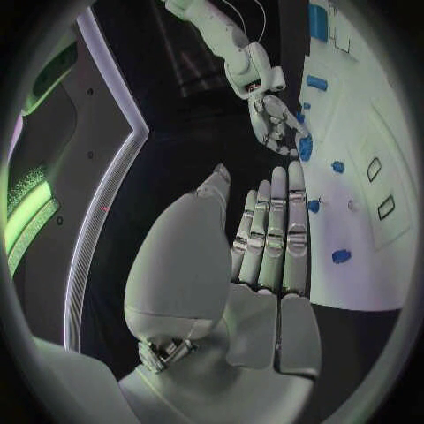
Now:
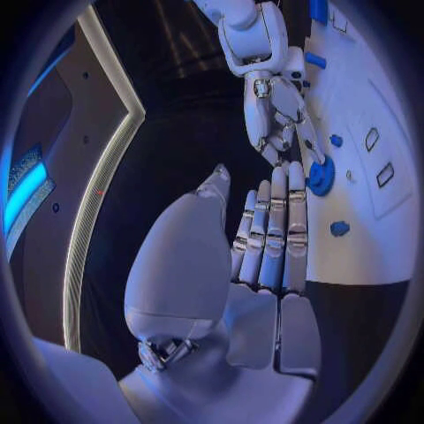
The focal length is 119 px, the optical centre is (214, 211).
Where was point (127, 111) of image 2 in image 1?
[131, 129]
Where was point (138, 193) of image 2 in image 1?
[141, 210]
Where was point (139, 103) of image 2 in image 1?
[142, 121]
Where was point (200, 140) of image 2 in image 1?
[202, 159]
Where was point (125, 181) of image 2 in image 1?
[129, 198]
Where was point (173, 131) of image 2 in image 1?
[176, 149]
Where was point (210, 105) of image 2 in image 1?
[212, 124]
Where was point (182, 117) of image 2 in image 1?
[185, 136]
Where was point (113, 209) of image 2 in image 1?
[117, 225]
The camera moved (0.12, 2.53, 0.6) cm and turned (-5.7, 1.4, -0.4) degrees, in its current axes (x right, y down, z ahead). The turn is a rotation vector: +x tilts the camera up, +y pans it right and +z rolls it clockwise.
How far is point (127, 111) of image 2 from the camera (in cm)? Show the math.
Match in image 1: (131, 129)
Lens distortion: too large to triangulate
Depth by eye ≈ 94.0 cm
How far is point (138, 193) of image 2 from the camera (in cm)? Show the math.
Match in image 1: (141, 210)
Lens distortion: too large to triangulate
Depth by eye ≈ 86.9 cm
